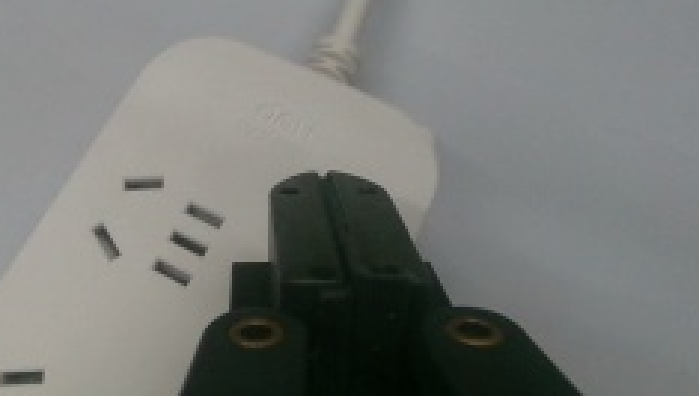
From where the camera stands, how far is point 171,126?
0.136m

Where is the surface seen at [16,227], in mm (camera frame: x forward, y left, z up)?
(151, 83, -8)

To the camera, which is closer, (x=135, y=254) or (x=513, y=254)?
(x=135, y=254)

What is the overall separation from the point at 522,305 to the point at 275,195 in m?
0.088

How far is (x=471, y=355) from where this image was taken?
6.9 cm

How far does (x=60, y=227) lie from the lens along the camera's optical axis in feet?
0.408

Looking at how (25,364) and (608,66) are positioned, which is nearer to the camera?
(25,364)

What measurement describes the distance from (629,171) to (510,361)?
13.0 centimetres

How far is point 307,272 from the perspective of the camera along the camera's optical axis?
7.8 centimetres

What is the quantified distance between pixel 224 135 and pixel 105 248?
0.034 m

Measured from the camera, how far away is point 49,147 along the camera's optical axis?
16.1 centimetres

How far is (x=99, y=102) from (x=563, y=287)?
0.128m

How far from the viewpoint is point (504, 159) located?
18.0 cm

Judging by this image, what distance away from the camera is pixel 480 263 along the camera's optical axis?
16.7cm

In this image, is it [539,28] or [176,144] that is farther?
[539,28]

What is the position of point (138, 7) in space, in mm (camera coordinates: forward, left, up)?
(182, 62, 56)

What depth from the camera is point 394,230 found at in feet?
0.288
